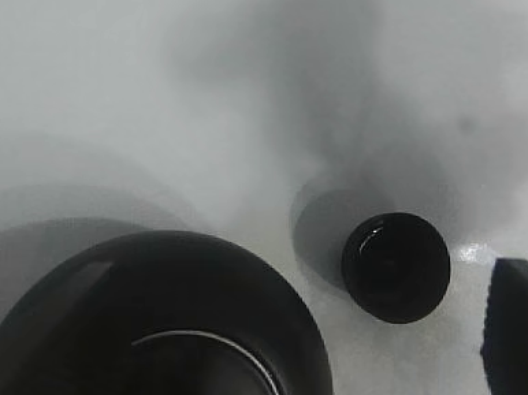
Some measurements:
To point right at the kettle at [182, 354], I need to shift 1.6 inches left and 3.5 inches down.
The depth at the kettle at [182, 354] is 9.5 inches.
The lateral correction needed for the cup at [397, 267] is to the right.
Along the gripper's pointing direction, the cup at [397, 267] lies ahead of the fingertips by 7.8 inches.
